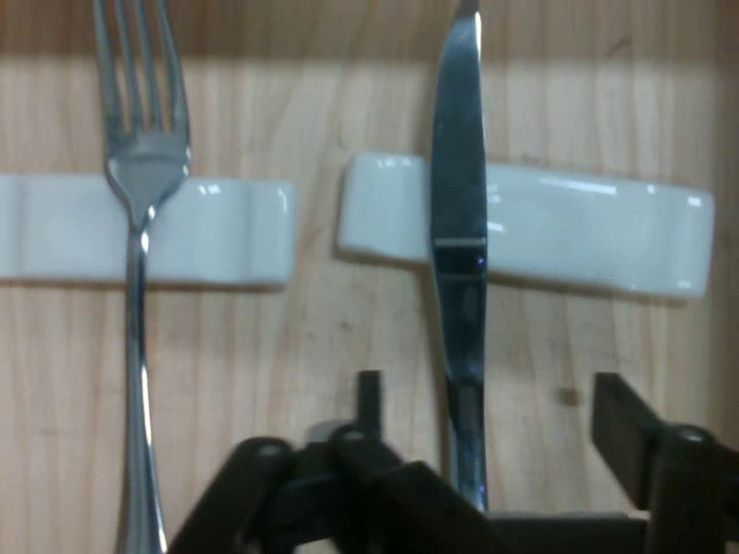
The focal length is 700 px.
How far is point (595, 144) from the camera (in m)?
0.23
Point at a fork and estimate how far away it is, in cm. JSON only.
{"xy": [140, 173], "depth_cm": 23.1}
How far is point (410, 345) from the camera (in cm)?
23.1
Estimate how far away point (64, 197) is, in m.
0.23
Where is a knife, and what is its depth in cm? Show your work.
Location: (458, 219)
Opposite edges: (432, 255), (486, 255)
Span in the image = 486 - 432 = 54 px
Physical span ≈ 1.7 cm
Depth = focal length * physical span / span in the image = 700 * 1.7 / 54 = 22.0 cm
